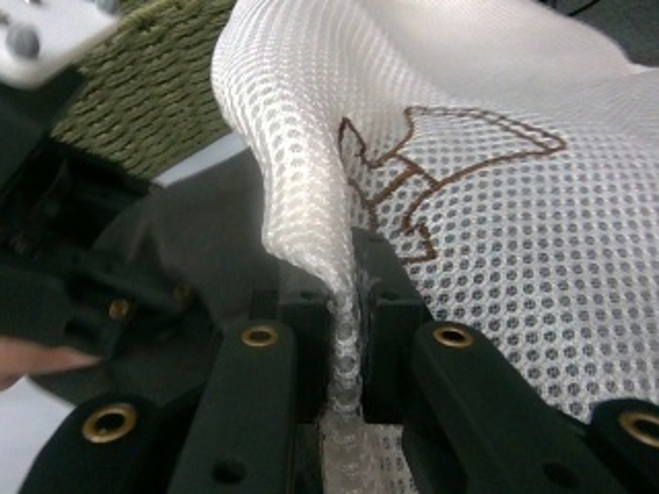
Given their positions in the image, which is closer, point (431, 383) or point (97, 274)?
point (431, 383)

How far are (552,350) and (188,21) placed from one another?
0.903 ft

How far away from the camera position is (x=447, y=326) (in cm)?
7.6

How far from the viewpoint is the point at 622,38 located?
1.367 metres

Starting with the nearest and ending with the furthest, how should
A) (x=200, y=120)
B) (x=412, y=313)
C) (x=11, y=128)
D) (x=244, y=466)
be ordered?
1. (x=244, y=466)
2. (x=412, y=313)
3. (x=11, y=128)
4. (x=200, y=120)

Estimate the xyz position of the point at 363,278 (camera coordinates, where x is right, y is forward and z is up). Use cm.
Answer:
(0.6, 9.0, -0.6)

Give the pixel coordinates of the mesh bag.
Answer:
(517, 206)

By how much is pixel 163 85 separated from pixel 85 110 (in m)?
0.055

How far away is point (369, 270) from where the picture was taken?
89 mm

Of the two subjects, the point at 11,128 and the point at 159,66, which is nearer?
the point at 11,128

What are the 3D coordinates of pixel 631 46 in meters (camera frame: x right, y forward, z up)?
(0.845, 1.344, 0.567)

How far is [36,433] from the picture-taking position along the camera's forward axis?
0.251m

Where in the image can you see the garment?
(200, 225)

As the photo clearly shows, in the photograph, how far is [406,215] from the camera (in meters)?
0.149

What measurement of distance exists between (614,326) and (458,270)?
3.9cm

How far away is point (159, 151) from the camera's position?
13.08 inches

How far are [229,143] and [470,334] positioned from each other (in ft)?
1.058

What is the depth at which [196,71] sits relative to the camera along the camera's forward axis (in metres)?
0.306

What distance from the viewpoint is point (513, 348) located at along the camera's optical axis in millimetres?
116
